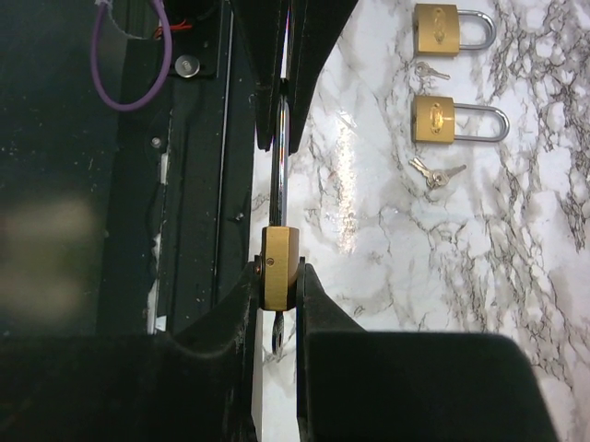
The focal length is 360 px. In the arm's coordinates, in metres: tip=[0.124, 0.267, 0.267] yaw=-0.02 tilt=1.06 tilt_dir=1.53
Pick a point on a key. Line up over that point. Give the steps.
Key: pixel (422, 68)
Where the gripper would land: (282, 270)
Error right in the image: about 0.173 m
Error up in the image: about 0.262 m
Image right, in the arm's axes = (cos(yaw), sin(yaw)) = (cos(-0.02), sin(-0.02)) = (1.000, -0.020)
Image up, in the arm's axes = (-sin(yaw), cos(yaw)) = (0.020, 1.000)
Move = error right * image right + error up * image up = 0.173 * (1.000, -0.020) + 0.262 * (0.020, 1.000) = (0.178, 0.259) m
Goal = tip + move = (0.124, 0.267) + (0.178, 0.259) = (0.302, 0.526) m
Length of the move = sqrt(0.178^2 + 0.259^2) = 0.314 m
Lined up already (within 0.02 m)? 0.314 >= 0.02, so no
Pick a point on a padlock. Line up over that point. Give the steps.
Padlock: pixel (435, 20)
Where the gripper would land: (282, 270)
Error right in the image: about 0.187 m
Error up in the image: about 0.316 m
Image right, in the arm's axes = (cos(yaw), sin(yaw)) = (cos(-0.02), sin(-0.02)) = (1.000, -0.020)
Image up, in the arm's axes = (-sin(yaw), cos(yaw)) = (0.020, 1.000)
Move = error right * image right + error up * image up = 0.187 * (1.000, -0.020) + 0.316 * (0.020, 1.000) = (0.193, 0.312) m
Goal = tip + move = (0.124, 0.267) + (0.193, 0.312) = (0.317, 0.579) m
Length of the move = sqrt(0.193^2 + 0.312^2) = 0.367 m
Lined up already (within 0.02 m)? 0.367 >= 0.02, so no
